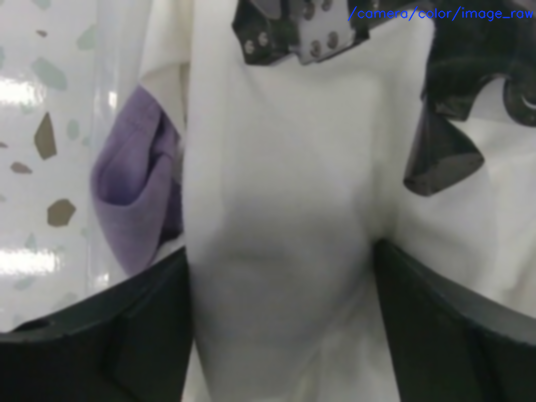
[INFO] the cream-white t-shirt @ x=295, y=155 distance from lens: 126 millimeters
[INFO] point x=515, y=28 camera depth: 127 millimeters
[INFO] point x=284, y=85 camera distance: 124 millimeters
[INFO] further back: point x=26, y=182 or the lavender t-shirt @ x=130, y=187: point x=26, y=182
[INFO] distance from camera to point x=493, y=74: 129 millimeters
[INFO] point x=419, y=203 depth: 128 millimeters
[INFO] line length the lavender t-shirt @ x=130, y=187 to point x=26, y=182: 139 millimeters
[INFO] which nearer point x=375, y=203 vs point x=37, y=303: point x=375, y=203
